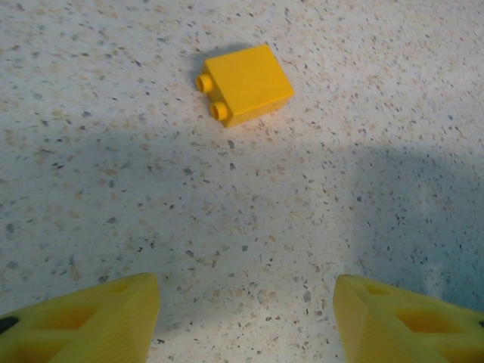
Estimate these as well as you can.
> To pick up the small yellow block located at (246, 85), how wide is it across?
a) 4.1 centimeters
b) 6.3 centimeters
c) 9.5 centimeters
a) 4.1 centimeters
> From where this photo was taken, how far away is the small yellow block located at (246, 85)?
a) 27.7 centimeters
b) 14.5 centimeters
b) 14.5 centimeters
